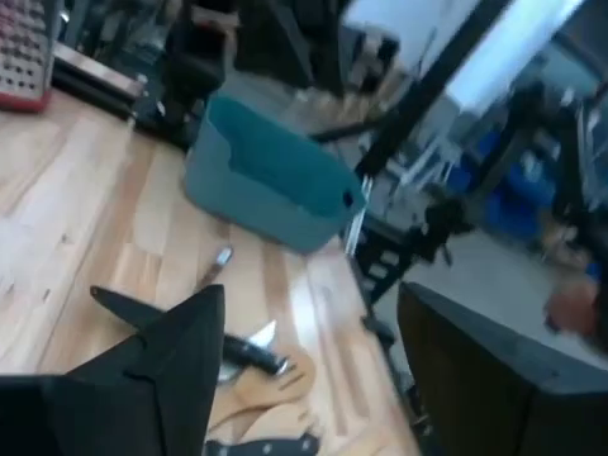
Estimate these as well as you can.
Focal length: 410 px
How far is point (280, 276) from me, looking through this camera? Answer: approx. 58.2 cm
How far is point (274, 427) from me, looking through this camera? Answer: approx. 37.9 cm
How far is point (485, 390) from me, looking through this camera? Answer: approx. 7.2 cm
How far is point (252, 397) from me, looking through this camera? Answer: approx. 38.8 cm
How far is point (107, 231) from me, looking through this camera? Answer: approx. 45.0 cm
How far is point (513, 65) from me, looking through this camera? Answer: approx. 411.5 cm
